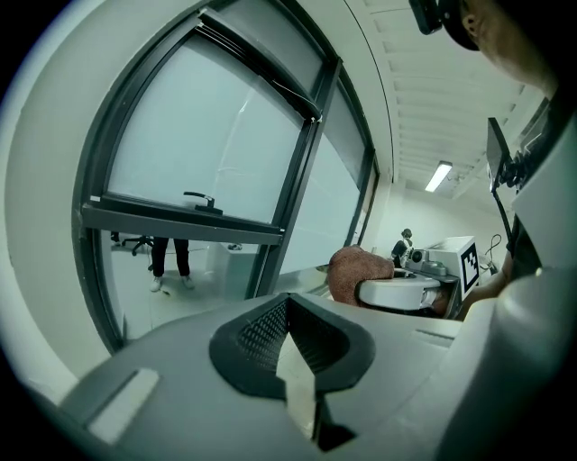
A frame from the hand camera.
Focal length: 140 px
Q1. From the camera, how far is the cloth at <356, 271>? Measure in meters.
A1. It's 0.147 m away.

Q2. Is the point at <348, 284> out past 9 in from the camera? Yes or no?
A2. no

